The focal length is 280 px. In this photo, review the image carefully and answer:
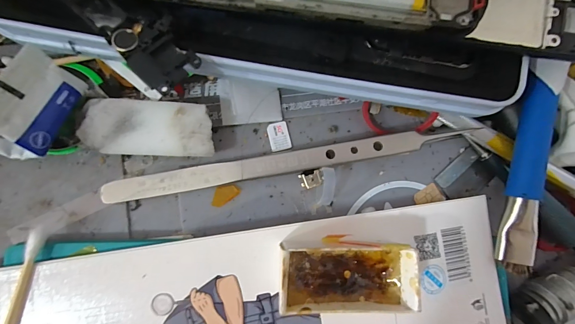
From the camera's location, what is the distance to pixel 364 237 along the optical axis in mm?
112

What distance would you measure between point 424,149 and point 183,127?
10.8 centimetres

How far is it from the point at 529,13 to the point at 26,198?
200mm

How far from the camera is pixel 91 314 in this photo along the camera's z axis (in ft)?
0.320

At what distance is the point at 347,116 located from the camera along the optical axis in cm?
12.8

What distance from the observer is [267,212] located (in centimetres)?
11.7

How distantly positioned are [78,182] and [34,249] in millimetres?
27

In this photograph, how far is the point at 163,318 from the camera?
100mm

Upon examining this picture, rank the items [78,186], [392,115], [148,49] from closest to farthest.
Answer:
1. [148,49]
2. [78,186]
3. [392,115]

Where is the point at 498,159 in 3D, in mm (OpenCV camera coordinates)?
(96, -1, 125)

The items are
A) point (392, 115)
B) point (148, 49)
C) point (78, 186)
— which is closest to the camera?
point (148, 49)

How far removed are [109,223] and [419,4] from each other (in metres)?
0.136

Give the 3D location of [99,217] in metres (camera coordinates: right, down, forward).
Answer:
(-0.074, 0.022, 0.109)

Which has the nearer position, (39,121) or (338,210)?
(39,121)

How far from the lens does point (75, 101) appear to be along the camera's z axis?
0.096 m

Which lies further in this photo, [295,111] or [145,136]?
[295,111]

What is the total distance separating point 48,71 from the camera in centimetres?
8.9

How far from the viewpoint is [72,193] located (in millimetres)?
109

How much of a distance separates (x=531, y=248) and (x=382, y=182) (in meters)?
0.063

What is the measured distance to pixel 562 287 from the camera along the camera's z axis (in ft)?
0.377

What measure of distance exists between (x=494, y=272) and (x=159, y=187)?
0.145 m

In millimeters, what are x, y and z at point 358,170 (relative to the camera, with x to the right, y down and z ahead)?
(32, 4, 125)

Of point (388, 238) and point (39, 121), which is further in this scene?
point (388, 238)
